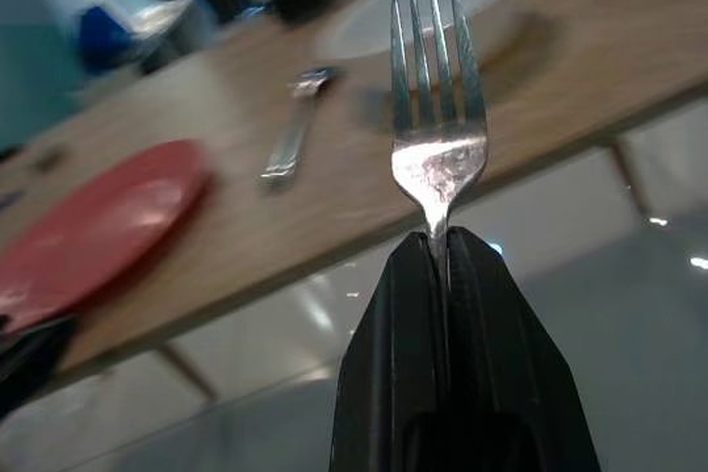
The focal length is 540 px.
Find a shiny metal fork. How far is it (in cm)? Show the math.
Position in the image: (438, 151)
Opposite edges: (394, 138), (486, 138)
Size in the image = 486 - 394 = 92 px
Actual size ≈ 2.3 cm
Depth = focal length * actual size / size in the image = 540 * 2.3 / 92 = 13.5 cm
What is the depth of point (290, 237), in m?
0.323
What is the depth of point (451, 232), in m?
0.101
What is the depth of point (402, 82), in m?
0.149
